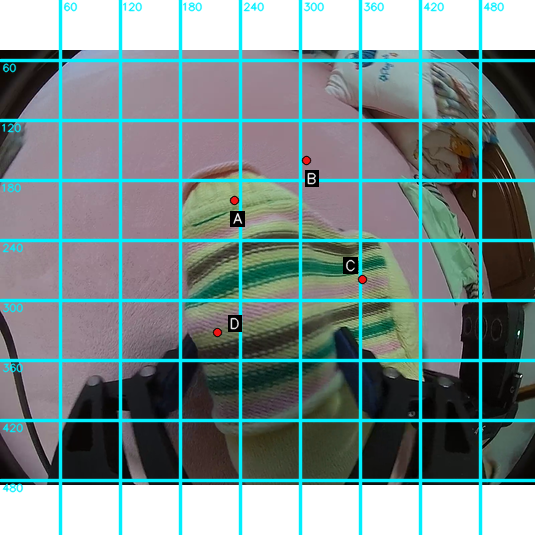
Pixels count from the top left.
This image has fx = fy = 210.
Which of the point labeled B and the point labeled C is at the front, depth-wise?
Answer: The point labeled C
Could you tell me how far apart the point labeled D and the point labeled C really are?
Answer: Approx. 99 mm
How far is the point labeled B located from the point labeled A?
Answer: Approx. 163 mm
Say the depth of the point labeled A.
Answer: Approx. 99 mm
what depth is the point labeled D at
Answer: Approx. 79 mm
